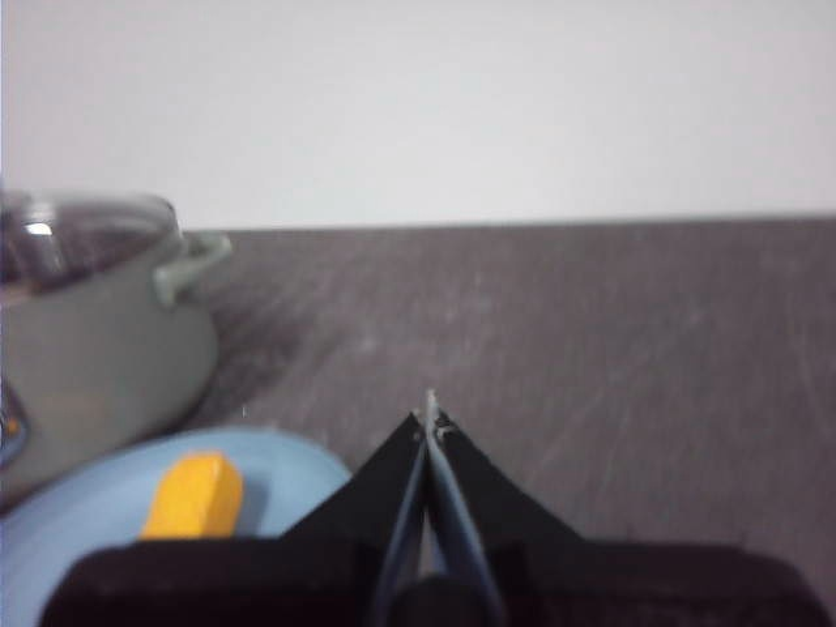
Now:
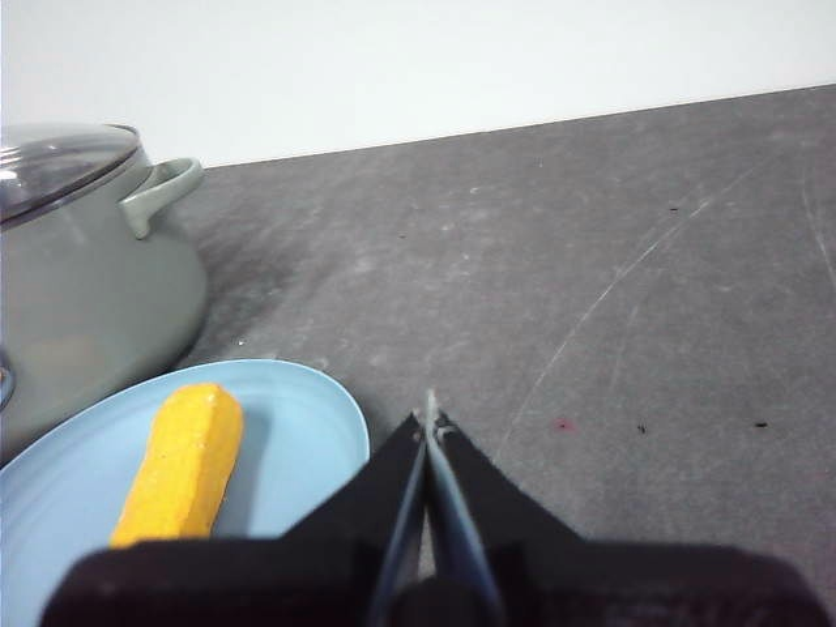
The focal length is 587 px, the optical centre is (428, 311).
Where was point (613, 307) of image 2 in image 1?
[606, 411]
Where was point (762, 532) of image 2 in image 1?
out of view
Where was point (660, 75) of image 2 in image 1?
[659, 190]
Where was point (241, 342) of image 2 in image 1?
[244, 412]
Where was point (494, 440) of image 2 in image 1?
hidden
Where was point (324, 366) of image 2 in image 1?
[324, 442]
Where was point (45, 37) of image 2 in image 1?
[86, 96]
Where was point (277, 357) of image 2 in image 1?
[279, 429]
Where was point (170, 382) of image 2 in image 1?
[175, 446]
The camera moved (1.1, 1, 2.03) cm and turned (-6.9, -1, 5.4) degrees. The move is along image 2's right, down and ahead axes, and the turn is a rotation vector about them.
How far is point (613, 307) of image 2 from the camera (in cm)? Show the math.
Match in image 1: (606, 411)
Lens distortion: small
Corrected for the turn = (606, 411) rotated by (6.9, 1, -5.4) degrees = (620, 322)
Shift in y = 322 - 307 = 15 px
Pixels from centre = 322 - 311 = 11 px
Depth = (focal length × move down - pixels from centre × move ahead) / shift = (587 × 1 - 11 × 2.03) / 15 = (587 - 22.33) / 15 = 564.67 / 15 = 37.6 cm
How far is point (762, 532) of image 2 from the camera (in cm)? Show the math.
Match in image 1: out of view, so can't triangulate
Estimated depth ≈ 23.3 cm
